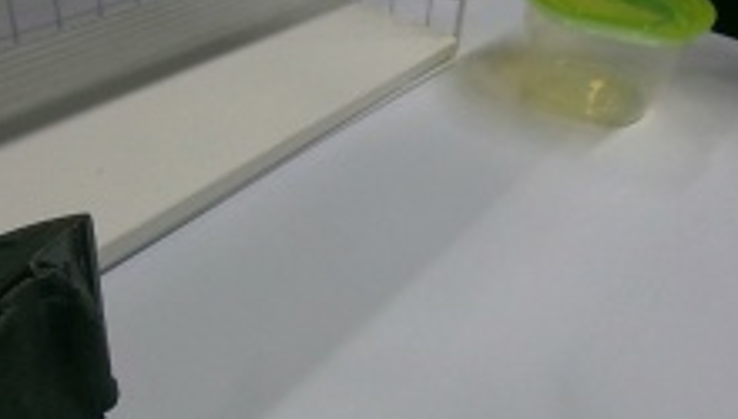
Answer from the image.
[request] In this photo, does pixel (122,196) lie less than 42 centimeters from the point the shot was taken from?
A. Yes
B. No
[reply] A
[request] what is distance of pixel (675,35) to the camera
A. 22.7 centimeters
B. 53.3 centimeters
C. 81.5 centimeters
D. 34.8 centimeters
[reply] D
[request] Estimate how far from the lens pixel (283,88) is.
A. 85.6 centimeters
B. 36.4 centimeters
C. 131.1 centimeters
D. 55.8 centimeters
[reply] B
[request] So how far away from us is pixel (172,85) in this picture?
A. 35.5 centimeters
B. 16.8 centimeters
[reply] A
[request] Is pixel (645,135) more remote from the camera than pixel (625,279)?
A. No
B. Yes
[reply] B
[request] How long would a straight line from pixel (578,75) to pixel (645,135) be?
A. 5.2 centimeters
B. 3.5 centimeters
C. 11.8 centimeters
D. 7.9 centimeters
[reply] A
